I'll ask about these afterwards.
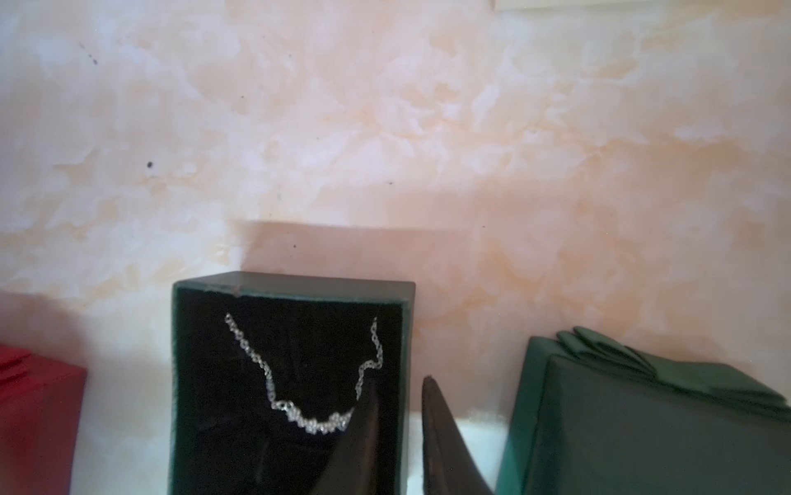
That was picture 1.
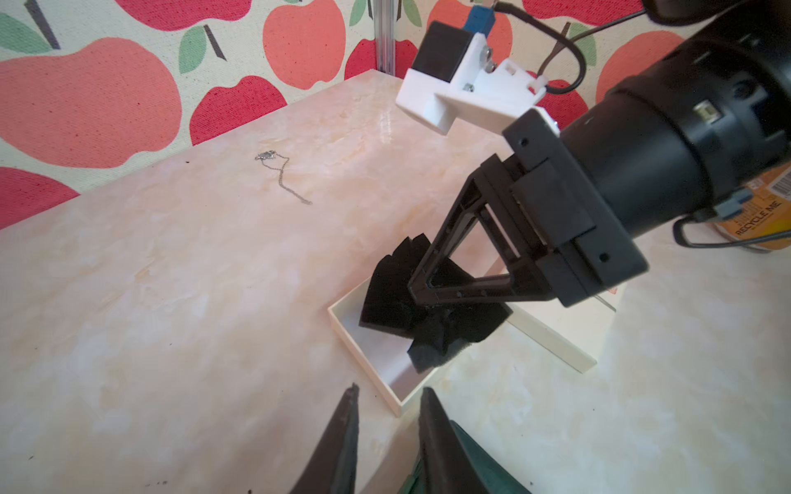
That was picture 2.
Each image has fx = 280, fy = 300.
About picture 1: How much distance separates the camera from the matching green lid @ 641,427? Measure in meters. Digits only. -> 0.09
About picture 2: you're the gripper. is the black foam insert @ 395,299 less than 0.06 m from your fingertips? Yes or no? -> no
